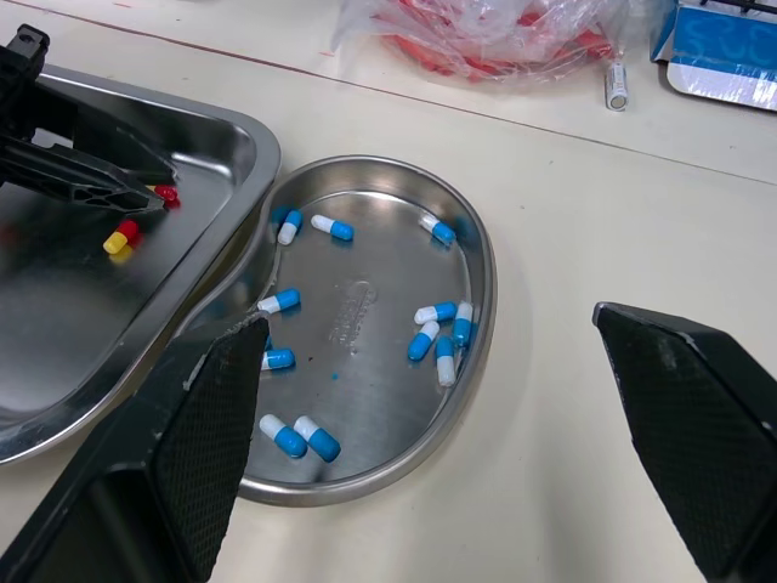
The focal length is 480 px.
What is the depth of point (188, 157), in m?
0.28
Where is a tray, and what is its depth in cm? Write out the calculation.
Pixel: (381, 401)
Endpoints: (236, 268), (457, 415)
Apparent span = sqrt((457 - 236)**2 + (415 - 268)**2) = 265 px
True span ~ 11.1 cm
Depth = focal length * true span / apparent span = 480 * 11.1 / 265 = 20.1 cm
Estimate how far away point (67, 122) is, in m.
0.23
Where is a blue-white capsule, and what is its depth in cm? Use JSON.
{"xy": [419, 346], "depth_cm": 20.2}
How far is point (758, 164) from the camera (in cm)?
31.1
